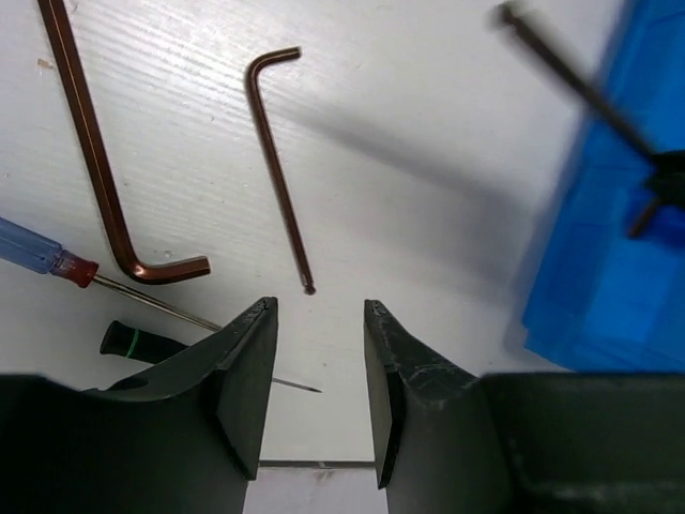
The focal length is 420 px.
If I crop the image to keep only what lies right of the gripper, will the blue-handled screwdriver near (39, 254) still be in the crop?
No
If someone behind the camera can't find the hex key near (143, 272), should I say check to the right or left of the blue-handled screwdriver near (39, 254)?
Right
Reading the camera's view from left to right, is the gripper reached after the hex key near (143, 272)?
Yes
